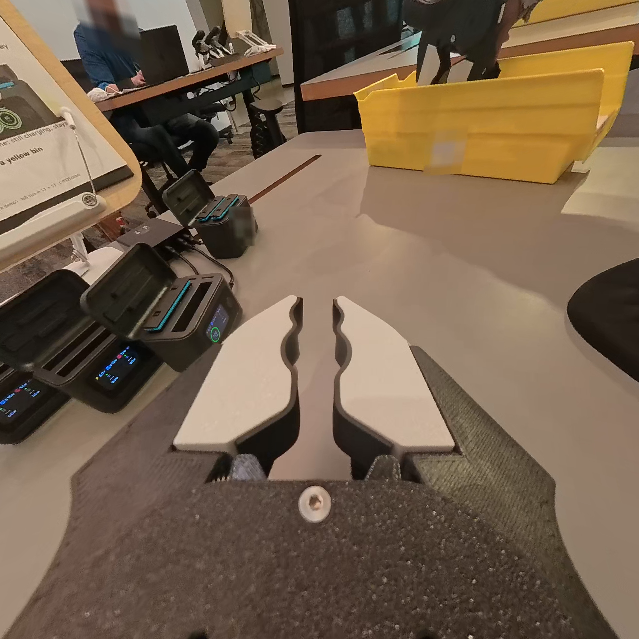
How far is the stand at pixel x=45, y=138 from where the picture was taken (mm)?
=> 259 millimetres.
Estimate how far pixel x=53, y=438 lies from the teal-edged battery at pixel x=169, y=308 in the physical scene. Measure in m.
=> About 0.141 metres.
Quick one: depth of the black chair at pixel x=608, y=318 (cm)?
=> I'd estimate 17.3 centimetres.
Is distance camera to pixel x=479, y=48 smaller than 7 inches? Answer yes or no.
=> No
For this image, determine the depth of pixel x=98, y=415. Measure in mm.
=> Roughly 219 millimetres from the viewpoint.
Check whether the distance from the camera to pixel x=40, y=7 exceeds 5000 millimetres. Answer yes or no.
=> No
